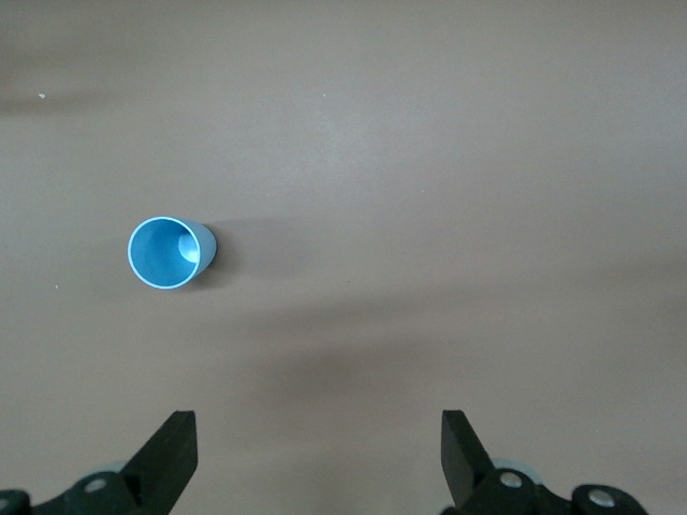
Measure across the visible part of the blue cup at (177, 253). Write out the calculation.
Real size ≈ 10.0 cm
Edge pixels: (128, 253), (215, 253)
Size in the image = 215 - 128 = 87 px
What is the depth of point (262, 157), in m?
0.544
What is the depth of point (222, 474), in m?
0.609
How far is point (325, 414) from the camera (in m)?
0.599
